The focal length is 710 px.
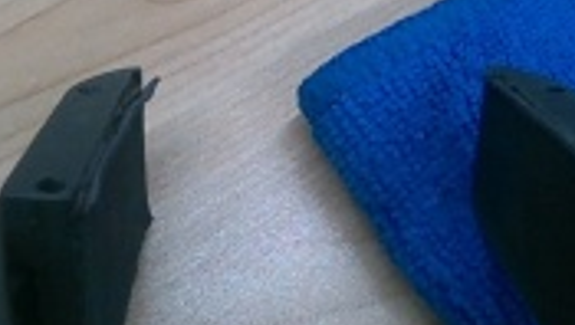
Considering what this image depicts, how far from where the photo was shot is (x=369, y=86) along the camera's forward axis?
0.10m

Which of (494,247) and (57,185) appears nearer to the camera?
(57,185)

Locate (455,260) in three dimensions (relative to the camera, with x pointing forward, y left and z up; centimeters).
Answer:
(9.4, -2.1, -1.2)

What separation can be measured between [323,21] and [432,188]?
44 millimetres

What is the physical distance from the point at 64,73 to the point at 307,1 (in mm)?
45

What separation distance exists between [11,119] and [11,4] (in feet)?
0.07

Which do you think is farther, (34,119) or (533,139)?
(34,119)

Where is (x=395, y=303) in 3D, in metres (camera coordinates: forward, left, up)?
(0.110, -0.016, -0.021)

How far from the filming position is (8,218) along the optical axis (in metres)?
0.07

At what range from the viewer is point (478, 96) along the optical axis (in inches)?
4.04

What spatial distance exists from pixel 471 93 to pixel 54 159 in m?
0.06

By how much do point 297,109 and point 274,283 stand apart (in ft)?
0.10

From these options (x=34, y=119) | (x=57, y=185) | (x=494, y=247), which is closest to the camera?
(x=57, y=185)

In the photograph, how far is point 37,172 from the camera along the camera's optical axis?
0.233ft

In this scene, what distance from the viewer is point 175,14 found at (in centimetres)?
12.4

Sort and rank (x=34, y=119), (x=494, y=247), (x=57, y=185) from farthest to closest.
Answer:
(x=34, y=119)
(x=494, y=247)
(x=57, y=185)

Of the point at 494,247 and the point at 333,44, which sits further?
the point at 333,44

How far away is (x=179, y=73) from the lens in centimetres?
12.0

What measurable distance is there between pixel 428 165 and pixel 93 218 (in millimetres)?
47

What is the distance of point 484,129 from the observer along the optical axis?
0.306ft

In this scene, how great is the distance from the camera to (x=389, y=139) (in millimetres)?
98

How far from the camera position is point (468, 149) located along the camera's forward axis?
0.326 feet

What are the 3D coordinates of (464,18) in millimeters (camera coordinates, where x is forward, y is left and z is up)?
(110, -27, 23)
